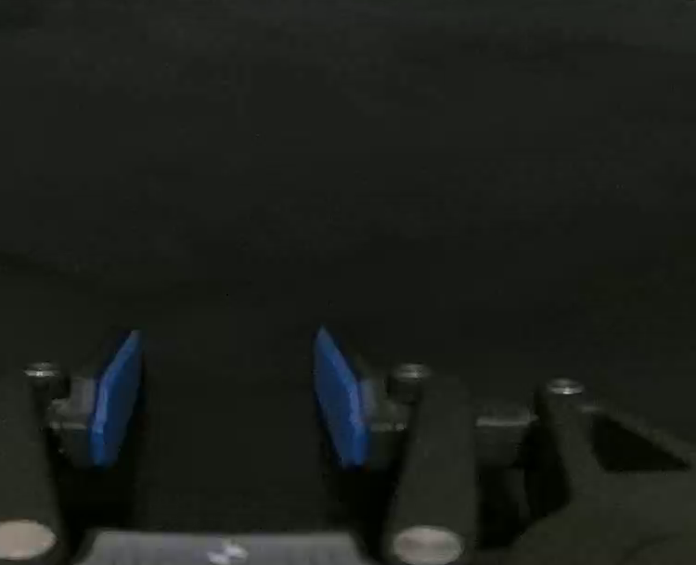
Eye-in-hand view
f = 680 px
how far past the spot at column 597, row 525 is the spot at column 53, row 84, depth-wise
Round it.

Roughly 16 cm

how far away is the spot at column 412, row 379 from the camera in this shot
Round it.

Roughly 10 cm

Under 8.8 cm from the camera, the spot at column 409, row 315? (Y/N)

N

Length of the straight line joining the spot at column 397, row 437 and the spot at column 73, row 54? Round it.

Roughly 20 cm

